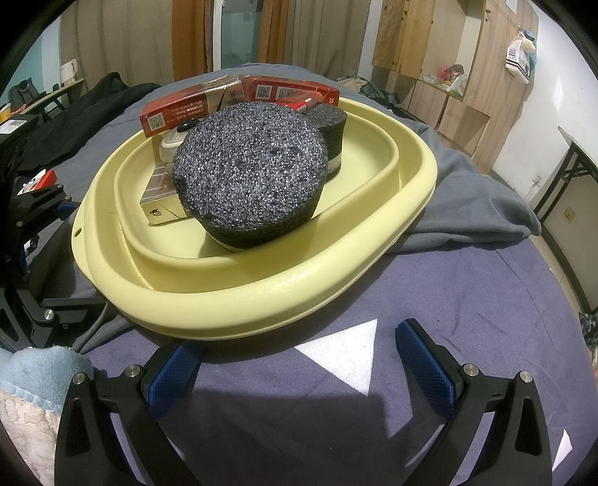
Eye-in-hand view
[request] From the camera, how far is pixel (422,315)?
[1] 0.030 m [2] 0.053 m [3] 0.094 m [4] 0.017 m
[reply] 3
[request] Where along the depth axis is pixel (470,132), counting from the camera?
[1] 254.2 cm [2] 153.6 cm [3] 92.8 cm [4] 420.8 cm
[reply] 3
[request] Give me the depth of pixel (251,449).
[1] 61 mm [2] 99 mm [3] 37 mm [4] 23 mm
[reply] 1
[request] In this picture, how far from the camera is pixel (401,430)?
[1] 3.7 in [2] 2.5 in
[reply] 2
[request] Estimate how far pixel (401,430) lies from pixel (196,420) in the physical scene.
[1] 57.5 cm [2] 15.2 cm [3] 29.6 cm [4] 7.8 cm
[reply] 4
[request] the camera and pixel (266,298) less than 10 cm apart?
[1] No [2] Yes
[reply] 2
